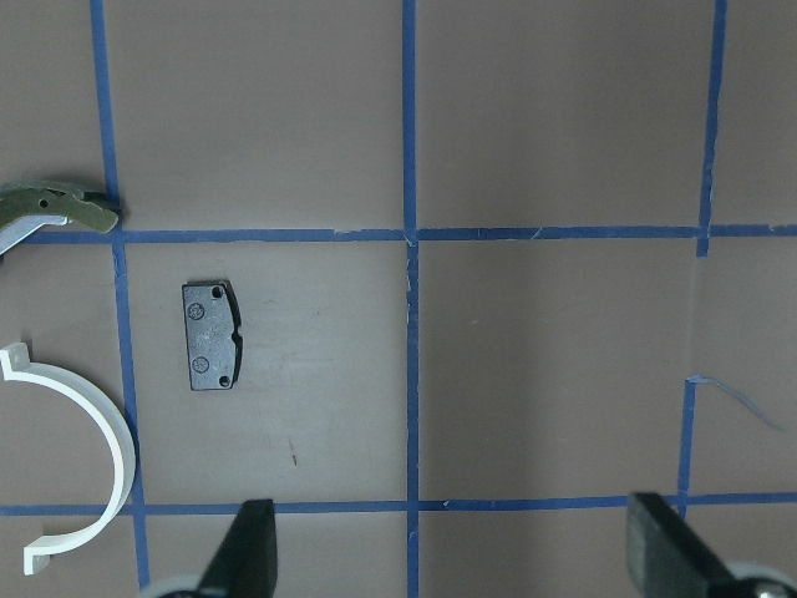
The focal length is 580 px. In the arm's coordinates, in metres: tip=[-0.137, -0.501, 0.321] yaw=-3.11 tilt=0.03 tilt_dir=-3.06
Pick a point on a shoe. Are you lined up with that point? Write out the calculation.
Shoe: at (55, 207)
Going straight down, the gripper lands at: (409, 325)
Error right in the picture ~ -0.273 m
Error up in the picture ~ 0.104 m
Picture right, in the arm's axes = (cos(yaw), sin(yaw)) = (cos(-3.11), sin(-3.11)) = (-1.000, -0.032)
Picture up, in the arm's axes = (-sin(yaw), cos(yaw)) = (0.032, -1.000)
Move = error right * picture right + error up * picture up = -0.273 * (-1.000, -0.032) + 0.104 * (0.032, -1.000) = (0.276, -0.095) m
Goal = tip + move = (-0.137, -0.501) + (0.276, -0.095) = (0.139, -0.596) m
Distance to move = sqrt(0.276**2 + (-0.095)**2) = 0.292 m
Lined up (within 0.02 m)? 0.292 >= 0.02, so no
